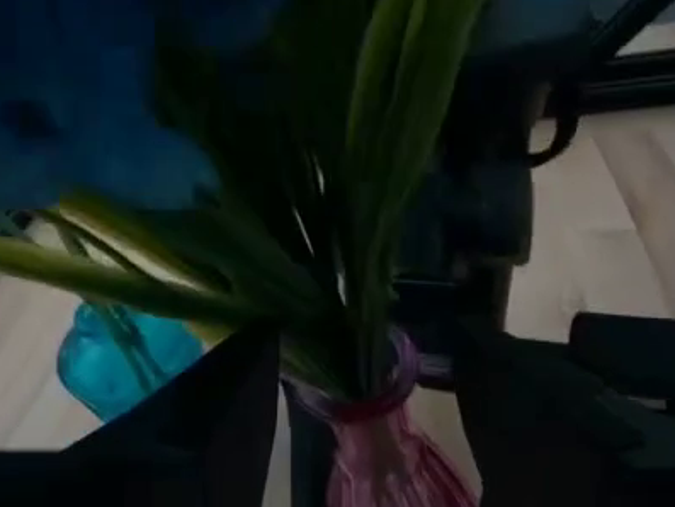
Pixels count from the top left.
Prompt: Which is farther out, point (228,293) or point (614,31)? Tell me briefly.
Response: Point (614,31) lies farther out.

Prompt: Tell me which of point (179,284) and point (555,262) is more distant from the lens. Tell me briefly.
Response: That's point (555,262).

Prompt: Estimate how far point (611,60) lies from point (228,293) in the physical scene. Tell me briefly.
Response: It's about 0.524 meters.

Prompt: Checking: how far is point (611,60) from my camera right now? Tell me briefly.
Response: Estimated at 0.510 meters.

